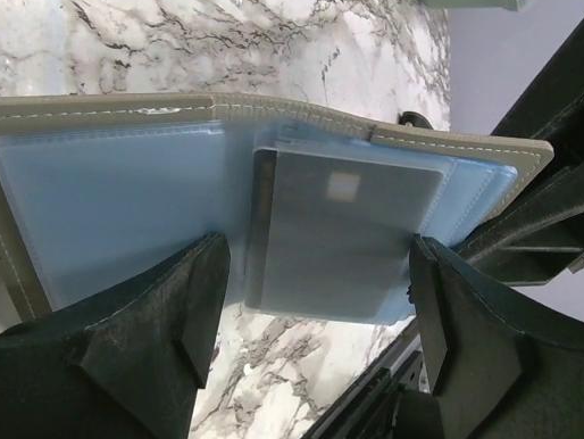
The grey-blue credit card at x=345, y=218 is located 1.8 centimeters from the end effector's fingertips.
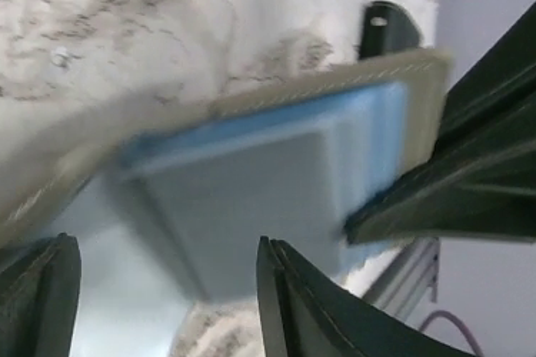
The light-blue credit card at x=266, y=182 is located 3.3 centimeters from the end effector's fingertips.
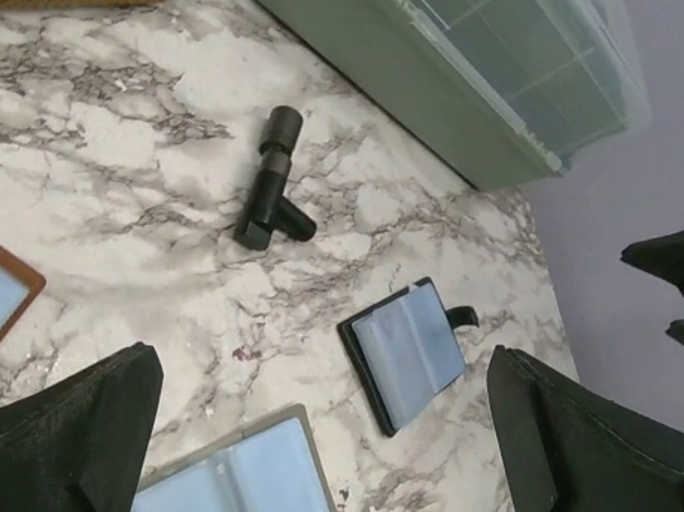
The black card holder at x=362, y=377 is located 33.7 centimeters from the end effector's fingertips.
